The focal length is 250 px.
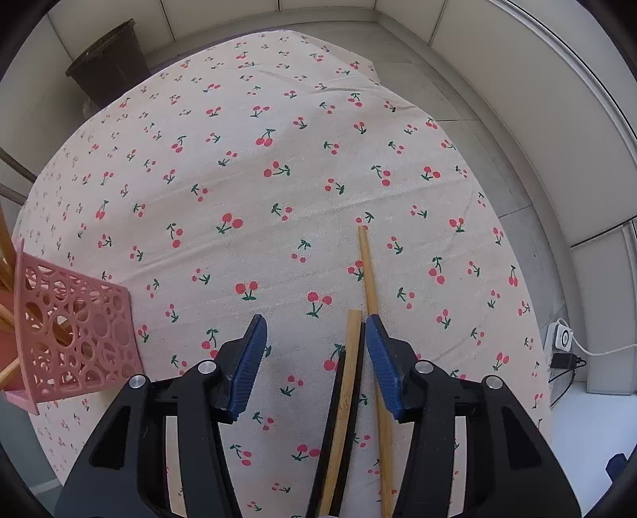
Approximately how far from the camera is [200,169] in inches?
6.07

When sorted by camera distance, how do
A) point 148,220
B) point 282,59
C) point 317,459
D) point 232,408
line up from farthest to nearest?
point 282,59, point 148,220, point 317,459, point 232,408

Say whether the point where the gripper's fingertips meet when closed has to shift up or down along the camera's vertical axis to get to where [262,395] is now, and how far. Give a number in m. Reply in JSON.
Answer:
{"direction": "down", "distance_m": 0.046}

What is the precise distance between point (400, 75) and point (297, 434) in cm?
85.0

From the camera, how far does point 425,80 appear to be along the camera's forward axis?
0.570 metres

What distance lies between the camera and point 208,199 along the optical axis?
15.2 cm

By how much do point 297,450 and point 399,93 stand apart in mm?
757

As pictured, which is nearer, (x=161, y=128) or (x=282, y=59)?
(x=161, y=128)

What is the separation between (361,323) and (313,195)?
86 mm

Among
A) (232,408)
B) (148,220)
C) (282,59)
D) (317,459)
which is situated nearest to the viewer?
(232,408)

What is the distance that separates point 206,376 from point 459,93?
0.907 m

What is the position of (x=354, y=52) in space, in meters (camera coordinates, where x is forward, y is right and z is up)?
(0.595, 0.122, 0.694)

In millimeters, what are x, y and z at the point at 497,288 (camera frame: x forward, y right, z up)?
(148, 134, -21)

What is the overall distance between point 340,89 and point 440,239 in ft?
0.503

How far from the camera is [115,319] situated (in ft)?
0.380

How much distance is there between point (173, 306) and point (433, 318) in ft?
0.553

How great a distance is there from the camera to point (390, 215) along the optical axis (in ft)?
0.517

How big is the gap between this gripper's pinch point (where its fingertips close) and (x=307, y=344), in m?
0.017

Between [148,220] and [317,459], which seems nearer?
[317,459]

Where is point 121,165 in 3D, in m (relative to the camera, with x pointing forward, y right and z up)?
(0.155, -0.177, 0.085)

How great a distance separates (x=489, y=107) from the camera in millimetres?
462

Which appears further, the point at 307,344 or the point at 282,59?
the point at 282,59

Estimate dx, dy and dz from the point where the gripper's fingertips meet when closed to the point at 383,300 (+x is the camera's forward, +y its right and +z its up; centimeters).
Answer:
(1.3, 3.9, 1.1)

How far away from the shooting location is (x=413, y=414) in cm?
6.4

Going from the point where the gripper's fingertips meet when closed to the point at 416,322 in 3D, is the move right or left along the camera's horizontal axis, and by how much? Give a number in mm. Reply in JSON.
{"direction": "right", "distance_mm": 61}

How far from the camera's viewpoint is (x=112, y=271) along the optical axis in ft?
0.461

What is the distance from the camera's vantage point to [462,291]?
0.482 ft
